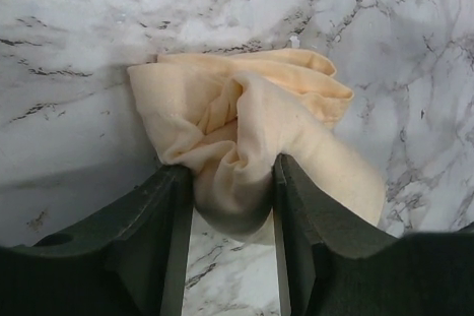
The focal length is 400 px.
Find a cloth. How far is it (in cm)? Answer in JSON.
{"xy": [220, 116], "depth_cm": 14.0}
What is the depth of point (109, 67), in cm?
12.9
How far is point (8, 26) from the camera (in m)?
0.107
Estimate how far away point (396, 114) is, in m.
0.281
